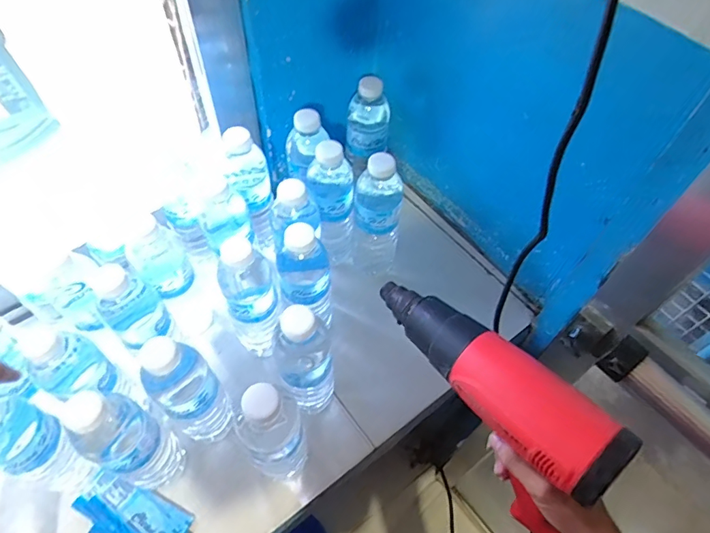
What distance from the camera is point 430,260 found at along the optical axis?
0.711 meters

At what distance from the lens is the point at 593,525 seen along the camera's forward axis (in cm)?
40.3

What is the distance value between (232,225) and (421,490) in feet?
3.332

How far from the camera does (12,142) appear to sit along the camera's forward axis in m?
0.493

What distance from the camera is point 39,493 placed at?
0.522m

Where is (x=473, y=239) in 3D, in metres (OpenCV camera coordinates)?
(0.182, -0.041, 0.733)

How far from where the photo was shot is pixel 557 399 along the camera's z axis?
398 mm

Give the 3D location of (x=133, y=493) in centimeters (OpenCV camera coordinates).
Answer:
(-24.5, 25.2, 52.9)

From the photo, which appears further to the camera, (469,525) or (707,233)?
(469,525)

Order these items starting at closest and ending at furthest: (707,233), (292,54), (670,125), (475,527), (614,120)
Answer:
(670,125) < (614,120) < (707,233) < (292,54) < (475,527)

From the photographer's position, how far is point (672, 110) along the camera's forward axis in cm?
38.7

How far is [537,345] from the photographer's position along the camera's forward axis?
0.662 metres

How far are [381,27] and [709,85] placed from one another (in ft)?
1.340

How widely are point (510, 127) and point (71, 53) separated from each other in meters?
0.488

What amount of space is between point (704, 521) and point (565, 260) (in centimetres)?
124.0

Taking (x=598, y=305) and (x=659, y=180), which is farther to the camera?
(x=598, y=305)

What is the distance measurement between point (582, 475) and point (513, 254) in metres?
0.371

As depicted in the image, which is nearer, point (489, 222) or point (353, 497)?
point (489, 222)

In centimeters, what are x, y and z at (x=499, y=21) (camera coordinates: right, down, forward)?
(14.9, -25.2, 49.0)

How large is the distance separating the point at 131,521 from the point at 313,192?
1.379ft

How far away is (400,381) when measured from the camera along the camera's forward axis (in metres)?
0.633

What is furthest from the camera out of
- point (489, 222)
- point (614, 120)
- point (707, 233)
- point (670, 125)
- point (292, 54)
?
point (489, 222)

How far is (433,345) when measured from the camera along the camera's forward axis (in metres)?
0.464
